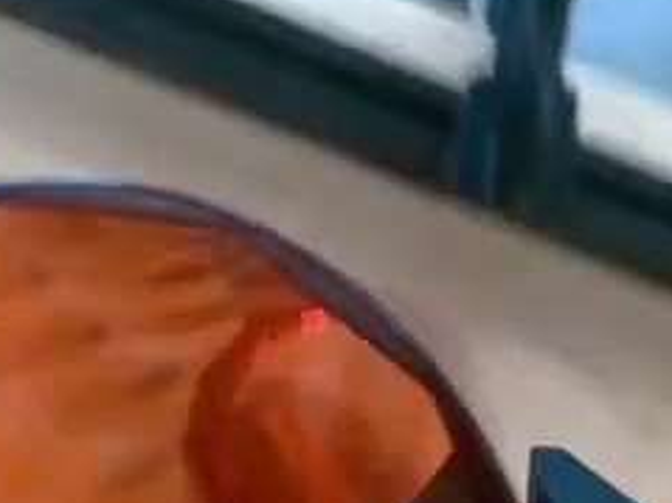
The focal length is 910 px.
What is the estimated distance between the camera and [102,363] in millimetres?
146

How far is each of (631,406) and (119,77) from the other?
0.500 ft

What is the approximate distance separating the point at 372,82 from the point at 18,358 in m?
0.114

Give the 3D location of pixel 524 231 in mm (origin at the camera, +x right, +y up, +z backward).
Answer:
(47, 5, -227)

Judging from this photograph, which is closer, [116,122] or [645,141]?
[645,141]

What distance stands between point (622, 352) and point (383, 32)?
0.324 feet

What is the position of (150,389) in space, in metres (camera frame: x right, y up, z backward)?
(-0.029, -0.022, -0.146)

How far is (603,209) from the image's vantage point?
209 millimetres

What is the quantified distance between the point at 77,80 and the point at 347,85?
0.227 ft

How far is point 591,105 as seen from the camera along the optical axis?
21.4cm

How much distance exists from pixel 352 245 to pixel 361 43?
4.9 cm

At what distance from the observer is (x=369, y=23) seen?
23.1 cm

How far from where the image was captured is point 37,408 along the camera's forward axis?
0.482ft

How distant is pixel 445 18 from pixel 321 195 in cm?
5.4

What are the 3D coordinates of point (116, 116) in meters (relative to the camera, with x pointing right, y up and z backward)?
(-0.054, 0.033, -0.240)

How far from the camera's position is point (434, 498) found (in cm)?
8.7

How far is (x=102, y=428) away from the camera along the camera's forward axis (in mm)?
147

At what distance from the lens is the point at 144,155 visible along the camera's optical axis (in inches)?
9.35

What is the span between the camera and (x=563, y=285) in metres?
0.227
